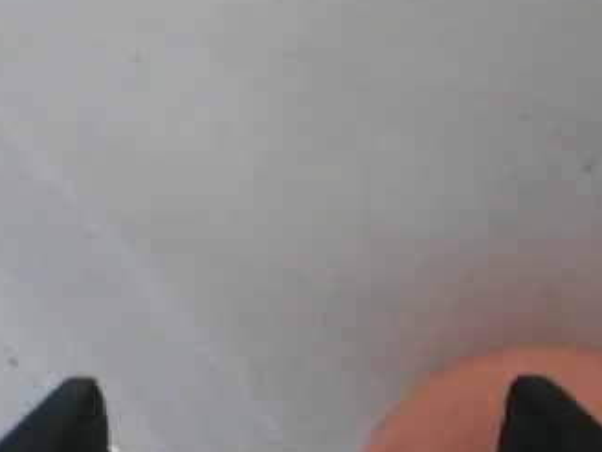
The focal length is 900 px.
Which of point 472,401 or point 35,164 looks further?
point 35,164

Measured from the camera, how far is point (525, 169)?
15.1cm

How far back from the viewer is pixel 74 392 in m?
0.108

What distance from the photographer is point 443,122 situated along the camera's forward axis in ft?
0.496

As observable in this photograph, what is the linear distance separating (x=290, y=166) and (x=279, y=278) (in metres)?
0.022

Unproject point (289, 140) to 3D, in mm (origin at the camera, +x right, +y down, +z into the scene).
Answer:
(-2, -15, 158)

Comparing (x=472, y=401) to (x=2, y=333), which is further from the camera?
(x=2, y=333)

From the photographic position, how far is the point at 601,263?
0.505 feet

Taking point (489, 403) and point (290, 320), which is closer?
point (489, 403)

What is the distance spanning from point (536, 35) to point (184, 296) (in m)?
0.081

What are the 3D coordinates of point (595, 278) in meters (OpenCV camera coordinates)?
(0.050, 0.009, 0.155)

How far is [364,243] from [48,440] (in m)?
0.079

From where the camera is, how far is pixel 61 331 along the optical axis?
18.5cm

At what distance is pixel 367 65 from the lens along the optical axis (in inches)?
5.91

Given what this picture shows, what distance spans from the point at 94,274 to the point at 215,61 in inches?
2.01

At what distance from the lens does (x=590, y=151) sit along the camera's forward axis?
5.81 inches

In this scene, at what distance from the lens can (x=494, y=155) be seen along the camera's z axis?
0.151 meters

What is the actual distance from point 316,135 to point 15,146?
0.190 ft

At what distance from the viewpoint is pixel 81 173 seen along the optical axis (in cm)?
17.0

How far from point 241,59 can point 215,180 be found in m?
0.023

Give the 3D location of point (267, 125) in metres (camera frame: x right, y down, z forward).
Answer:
(-0.006, -0.018, 0.158)
